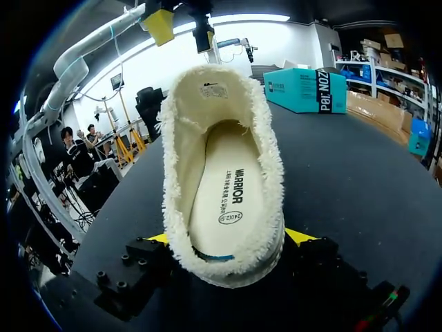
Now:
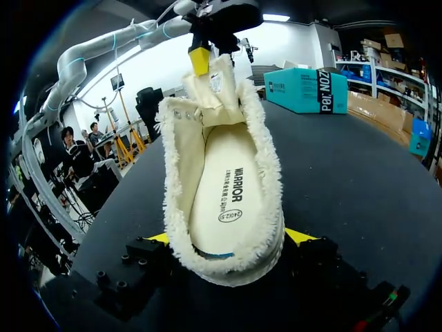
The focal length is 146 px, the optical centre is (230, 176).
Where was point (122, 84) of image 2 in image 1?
[122, 83]
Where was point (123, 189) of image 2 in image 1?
[123, 189]
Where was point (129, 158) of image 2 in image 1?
[129, 157]
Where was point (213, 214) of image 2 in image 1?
[213, 216]
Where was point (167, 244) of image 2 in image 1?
[167, 245]
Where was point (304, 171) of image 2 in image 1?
[303, 170]
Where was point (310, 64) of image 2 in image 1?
[310, 64]
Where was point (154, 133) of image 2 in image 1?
[154, 132]
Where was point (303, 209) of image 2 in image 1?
[301, 208]
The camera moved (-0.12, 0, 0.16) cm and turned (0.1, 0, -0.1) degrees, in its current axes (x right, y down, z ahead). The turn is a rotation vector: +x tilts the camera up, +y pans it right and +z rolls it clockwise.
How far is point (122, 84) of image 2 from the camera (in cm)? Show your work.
Match in image 1: (122, 83)
Lens distortion: too large to triangulate
Depth by eye ≈ 192.1 cm
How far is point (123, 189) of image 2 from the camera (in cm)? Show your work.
Match in image 1: (123, 189)
Lens distortion: too large to triangulate
Depth by eye ≈ 20.6 cm
